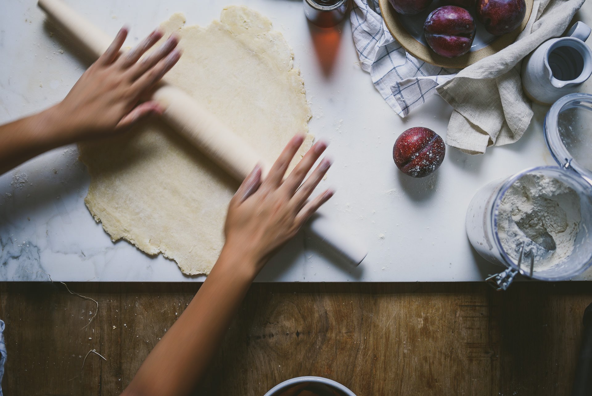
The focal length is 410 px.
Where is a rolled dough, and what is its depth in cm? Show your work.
Pixel: (174, 170)
Edges: (129, 241), (271, 30)
Span in the image = sqrt((271 - 129)**2 + (241 - 30)**2) = 254 px
Real span ~ 34.3 cm
Distance = focal length * real span / span in the image = 410 * 34.3 / 254 = 55.4 cm
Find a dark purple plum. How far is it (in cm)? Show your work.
Pixel: (450, 31)
Edges: (433, 10), (466, 52)
Span in the image = sqrt((466 - 433)**2 + (52 - 10)**2) = 53 px
Real span ~ 6.4 cm
Distance = focal length * real span / span in the image = 410 * 6.4 / 53 = 49.5 cm
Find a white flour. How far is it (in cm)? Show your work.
Pixel: (539, 217)
Edges: (539, 174), (540, 270)
Span in the image = sqrt((540 - 539)**2 + (270 - 174)**2) = 96 px
Real span ~ 11.6 cm
Distance = focal length * real span / span in the image = 410 * 11.6 / 96 = 49.5 cm
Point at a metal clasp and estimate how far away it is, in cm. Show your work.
Pixel: (511, 272)
Edges: (492, 287), (534, 255)
Span in the image = sqrt((534 - 492)**2 + (287 - 255)**2) = 53 px
Real span ~ 6.1 cm
Distance = focal length * real span / span in the image = 410 * 6.1 / 53 = 47.2 cm
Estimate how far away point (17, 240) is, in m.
0.556
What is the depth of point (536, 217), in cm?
49.4
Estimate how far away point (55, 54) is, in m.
0.565
